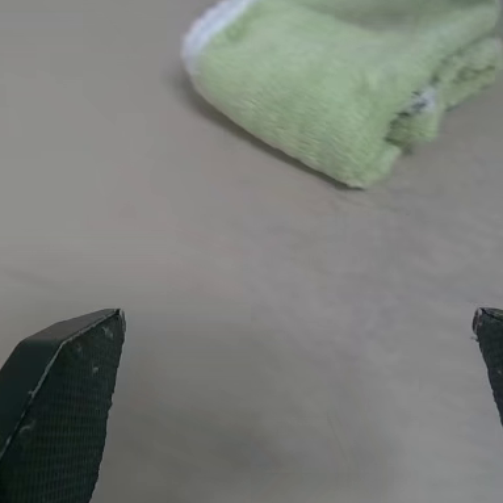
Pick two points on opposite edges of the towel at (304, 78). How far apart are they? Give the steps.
Real span: about 16.1 cm
Edges: (191, 78), (495, 78)
Apparent span = 495 - 191 = 304 px
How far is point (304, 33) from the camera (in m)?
0.247
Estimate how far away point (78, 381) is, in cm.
8.0
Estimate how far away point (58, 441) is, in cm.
7.1
